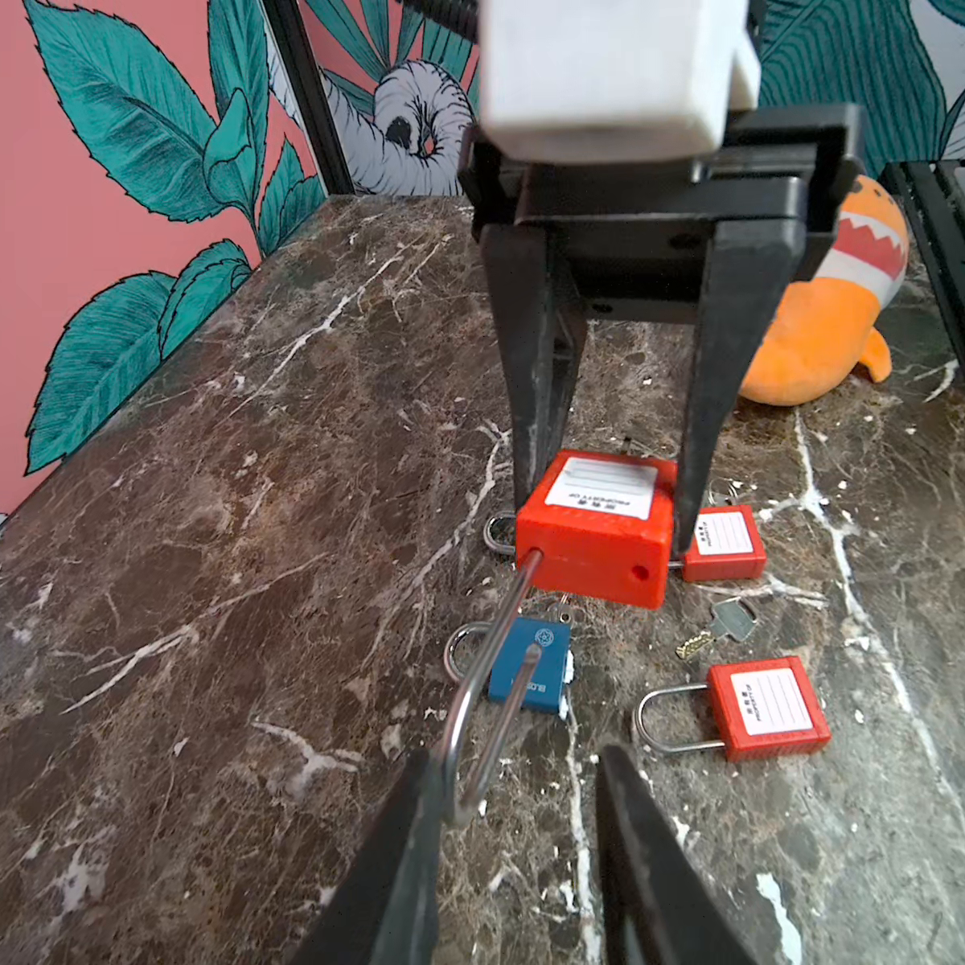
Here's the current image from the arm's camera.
> With view-space z negative in front of the camera, would the loose key at pixel (719, 628) or the red padlock have a z of smaller magnitude? Answer the loose key at pixel (719, 628) or the red padlock.
the red padlock
> First claim: the loose key at pixel (719, 628) is nearer the camera than the red padlock. Second claim: the red padlock is nearer the camera than the loose key at pixel (719, 628). Which is false, the first claim or the second claim?
the first claim
> Would lifting the loose key at pixel (719, 628) straight up in the picture leave it on the right side of the image?
yes
